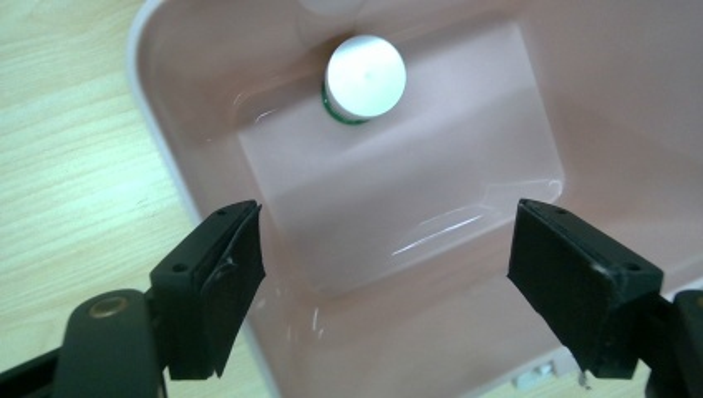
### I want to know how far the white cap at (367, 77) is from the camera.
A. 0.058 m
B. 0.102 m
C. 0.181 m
C

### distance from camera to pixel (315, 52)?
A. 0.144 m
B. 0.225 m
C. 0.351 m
B

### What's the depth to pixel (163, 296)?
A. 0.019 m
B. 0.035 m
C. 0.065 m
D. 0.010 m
C

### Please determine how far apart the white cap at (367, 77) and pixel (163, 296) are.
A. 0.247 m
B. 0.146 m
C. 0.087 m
B

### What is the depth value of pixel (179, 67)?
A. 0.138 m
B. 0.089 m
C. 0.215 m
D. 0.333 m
A

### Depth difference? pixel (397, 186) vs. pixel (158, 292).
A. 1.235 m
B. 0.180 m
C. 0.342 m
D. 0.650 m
B

